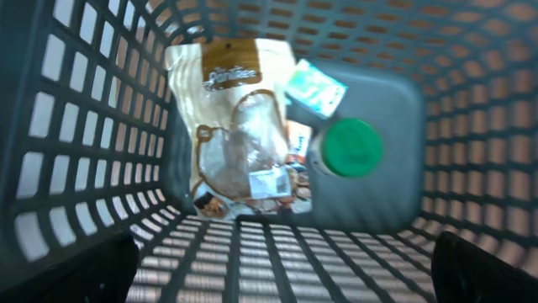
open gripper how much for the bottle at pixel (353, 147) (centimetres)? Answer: About 8.4 centimetres.
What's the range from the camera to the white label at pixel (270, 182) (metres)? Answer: 0.336 metres from the camera.
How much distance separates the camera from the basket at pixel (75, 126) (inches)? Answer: About 7.4 inches.
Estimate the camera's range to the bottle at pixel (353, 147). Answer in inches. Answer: Estimated at 11.9 inches.
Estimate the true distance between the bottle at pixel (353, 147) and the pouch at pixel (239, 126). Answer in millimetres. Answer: Estimated: 133 millimetres.
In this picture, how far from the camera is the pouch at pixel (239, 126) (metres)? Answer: It's about 0.327 metres away.
